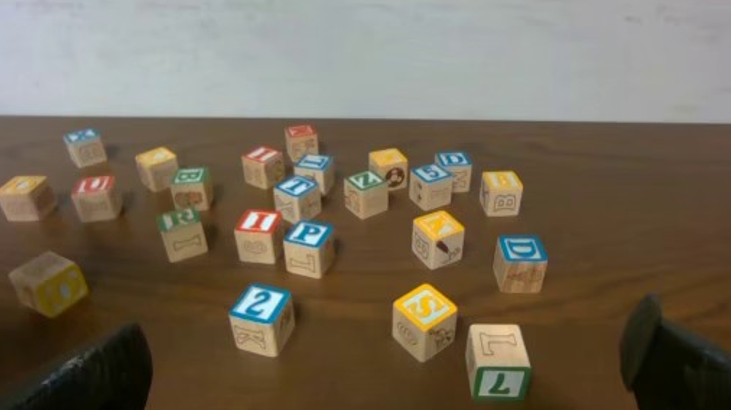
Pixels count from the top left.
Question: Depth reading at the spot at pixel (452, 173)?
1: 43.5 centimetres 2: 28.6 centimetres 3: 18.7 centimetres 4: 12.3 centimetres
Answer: 1

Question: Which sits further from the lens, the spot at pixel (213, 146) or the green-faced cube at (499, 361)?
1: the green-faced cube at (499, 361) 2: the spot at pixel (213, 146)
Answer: 2

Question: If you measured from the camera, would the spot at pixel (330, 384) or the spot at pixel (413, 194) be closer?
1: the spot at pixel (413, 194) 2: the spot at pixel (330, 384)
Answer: 2

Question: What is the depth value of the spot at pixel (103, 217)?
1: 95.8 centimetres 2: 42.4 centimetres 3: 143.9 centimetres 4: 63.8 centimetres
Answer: 2

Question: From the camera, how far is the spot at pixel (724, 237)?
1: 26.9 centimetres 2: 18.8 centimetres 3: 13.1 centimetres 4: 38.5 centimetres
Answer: 4

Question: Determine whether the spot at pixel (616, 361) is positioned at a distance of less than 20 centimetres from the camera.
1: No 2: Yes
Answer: 1

